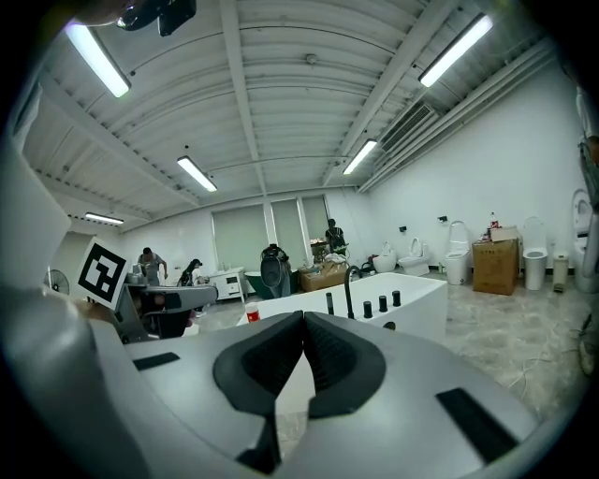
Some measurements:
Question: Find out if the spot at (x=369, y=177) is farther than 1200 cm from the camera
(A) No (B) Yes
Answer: (A) No

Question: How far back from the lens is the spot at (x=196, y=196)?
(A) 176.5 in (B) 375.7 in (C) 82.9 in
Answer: (A) 176.5 in

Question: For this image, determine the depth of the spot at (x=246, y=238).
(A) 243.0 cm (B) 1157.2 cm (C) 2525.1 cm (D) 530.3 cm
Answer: (D) 530.3 cm

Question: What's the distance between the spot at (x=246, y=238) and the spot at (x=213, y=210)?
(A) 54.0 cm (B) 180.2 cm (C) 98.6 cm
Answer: (B) 180.2 cm

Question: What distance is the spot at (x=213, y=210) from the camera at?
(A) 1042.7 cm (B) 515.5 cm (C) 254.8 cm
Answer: (B) 515.5 cm

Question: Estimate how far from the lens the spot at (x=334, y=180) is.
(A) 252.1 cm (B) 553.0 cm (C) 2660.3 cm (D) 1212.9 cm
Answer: (B) 553.0 cm

